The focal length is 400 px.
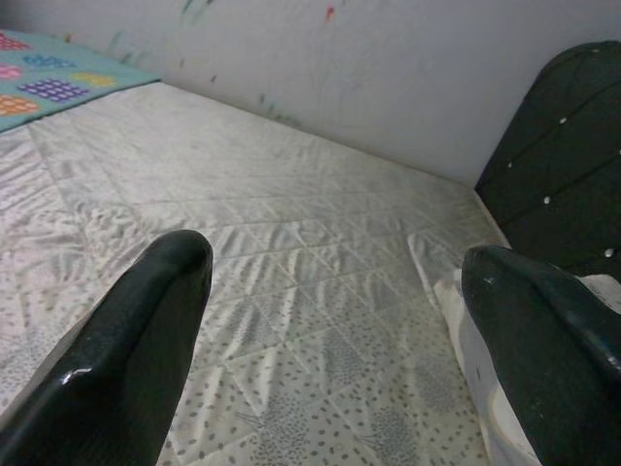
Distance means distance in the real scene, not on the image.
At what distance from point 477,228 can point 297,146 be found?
1.926 feet

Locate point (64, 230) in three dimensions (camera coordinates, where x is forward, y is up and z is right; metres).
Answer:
(0.617, 0.002, -0.392)

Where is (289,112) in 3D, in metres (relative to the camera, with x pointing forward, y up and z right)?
(1.369, 0.415, -0.087)

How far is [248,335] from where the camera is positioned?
0.556 m

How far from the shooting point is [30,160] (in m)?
0.743

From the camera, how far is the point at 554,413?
6.9cm

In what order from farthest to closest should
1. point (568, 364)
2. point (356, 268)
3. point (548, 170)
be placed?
point (548, 170) → point (356, 268) → point (568, 364)

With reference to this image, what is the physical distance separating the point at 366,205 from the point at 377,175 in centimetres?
23.9

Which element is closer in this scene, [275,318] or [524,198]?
[275,318]

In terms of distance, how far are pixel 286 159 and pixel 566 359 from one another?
108.4cm

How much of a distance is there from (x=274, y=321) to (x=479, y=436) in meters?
0.325

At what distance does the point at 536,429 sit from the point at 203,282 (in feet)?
0.241

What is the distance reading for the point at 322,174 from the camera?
111.0 cm

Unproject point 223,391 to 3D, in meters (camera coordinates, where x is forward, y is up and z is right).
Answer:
(0.472, -0.191, -0.109)

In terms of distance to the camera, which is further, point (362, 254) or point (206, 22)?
point (206, 22)

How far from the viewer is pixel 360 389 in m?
0.538

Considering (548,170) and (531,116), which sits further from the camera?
(531,116)

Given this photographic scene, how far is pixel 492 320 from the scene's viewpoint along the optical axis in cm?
8.9

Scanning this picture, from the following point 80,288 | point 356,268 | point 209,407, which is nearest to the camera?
point 209,407

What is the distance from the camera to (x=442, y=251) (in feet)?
3.111

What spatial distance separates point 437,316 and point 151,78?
1.176 m

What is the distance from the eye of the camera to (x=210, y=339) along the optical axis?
52.9 cm

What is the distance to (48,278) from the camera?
53.1cm
